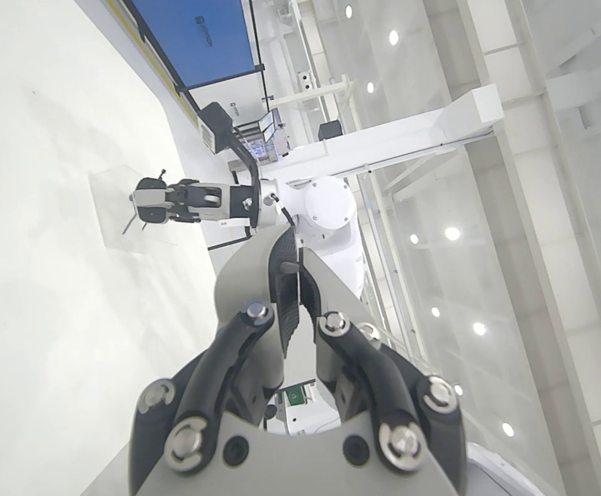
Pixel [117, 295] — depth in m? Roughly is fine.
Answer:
0.3 metres
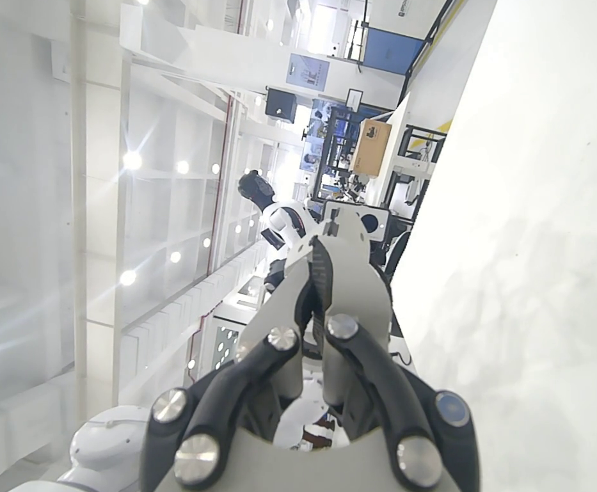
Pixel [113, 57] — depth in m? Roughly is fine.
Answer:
3.1 metres
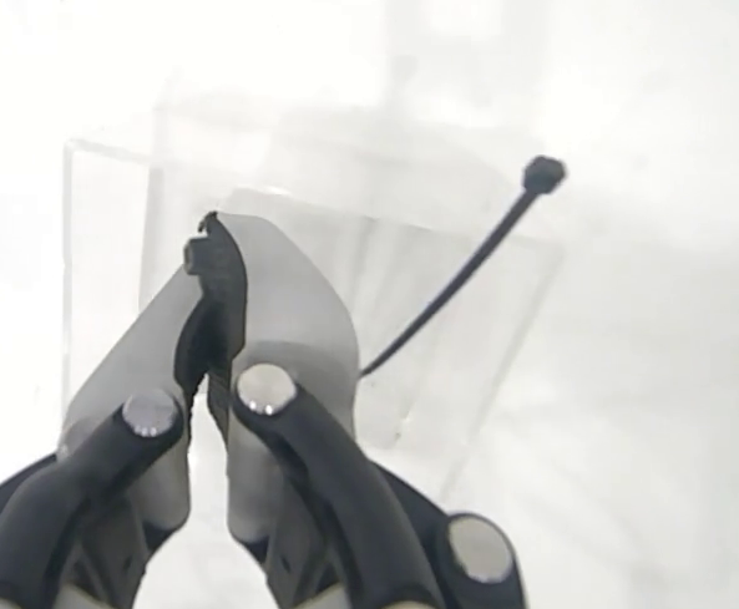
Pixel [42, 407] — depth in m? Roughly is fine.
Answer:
0.2 metres
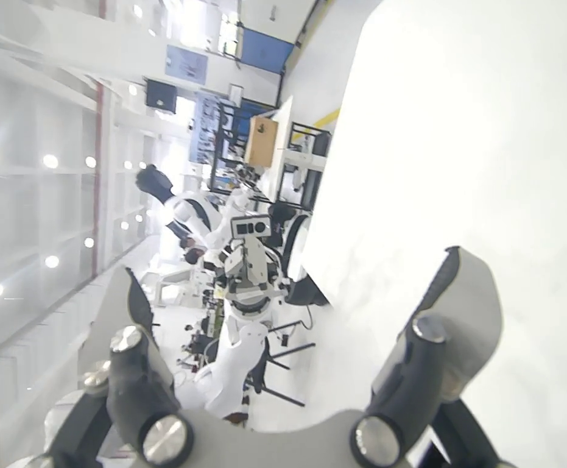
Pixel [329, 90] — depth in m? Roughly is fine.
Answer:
3.0 metres
